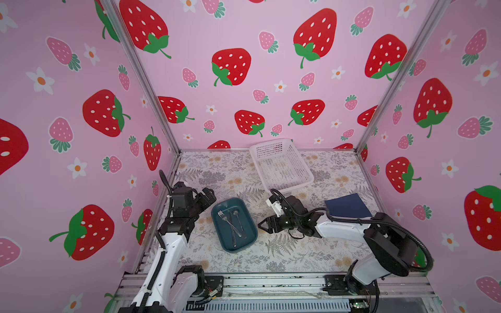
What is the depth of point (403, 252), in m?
0.451
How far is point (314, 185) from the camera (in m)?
1.072
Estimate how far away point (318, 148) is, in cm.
127.8
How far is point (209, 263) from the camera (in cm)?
81.4
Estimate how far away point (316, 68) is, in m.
0.894
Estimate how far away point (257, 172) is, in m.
0.993
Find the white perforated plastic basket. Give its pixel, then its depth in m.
(281, 168), 1.138 m
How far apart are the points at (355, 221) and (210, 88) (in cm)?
87.0
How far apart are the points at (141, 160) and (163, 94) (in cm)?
35.9
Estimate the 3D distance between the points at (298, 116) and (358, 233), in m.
0.753
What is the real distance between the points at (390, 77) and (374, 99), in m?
0.124
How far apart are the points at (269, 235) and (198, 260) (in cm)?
32.8
